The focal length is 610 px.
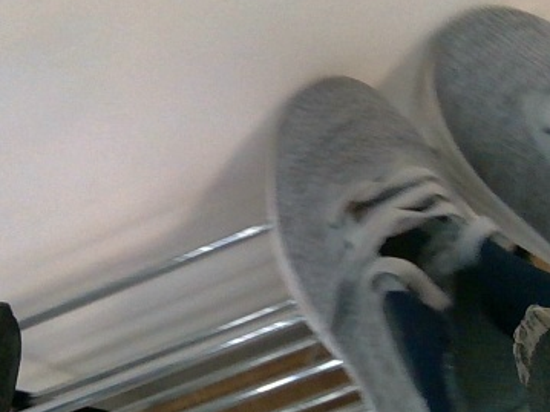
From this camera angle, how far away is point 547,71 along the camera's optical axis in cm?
29.6

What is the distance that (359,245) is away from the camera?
0.854 ft

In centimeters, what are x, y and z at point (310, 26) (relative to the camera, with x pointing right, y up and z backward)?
(1.7, 8.9, -30.5)

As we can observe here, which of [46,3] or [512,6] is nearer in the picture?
[46,3]

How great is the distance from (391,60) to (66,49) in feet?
0.580

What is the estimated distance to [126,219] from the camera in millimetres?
370

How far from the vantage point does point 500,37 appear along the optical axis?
1.041 feet

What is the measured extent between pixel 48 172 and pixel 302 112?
13.9 centimetres

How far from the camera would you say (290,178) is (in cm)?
31.8

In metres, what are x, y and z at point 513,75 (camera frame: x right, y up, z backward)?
(0.112, 0.062, -0.302)

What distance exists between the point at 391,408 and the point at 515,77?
167 millimetres

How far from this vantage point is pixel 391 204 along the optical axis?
0.265 meters

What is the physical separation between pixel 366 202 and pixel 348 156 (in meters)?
0.029

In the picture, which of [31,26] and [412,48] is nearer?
[31,26]

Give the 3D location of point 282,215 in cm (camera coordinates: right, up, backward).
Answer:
(0.3, -0.5, -31.6)

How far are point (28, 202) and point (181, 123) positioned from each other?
0.097 m

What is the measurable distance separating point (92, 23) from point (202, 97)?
0.074 m

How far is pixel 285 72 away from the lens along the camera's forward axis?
0.323 meters

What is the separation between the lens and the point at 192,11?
272 millimetres

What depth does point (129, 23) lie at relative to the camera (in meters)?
0.264
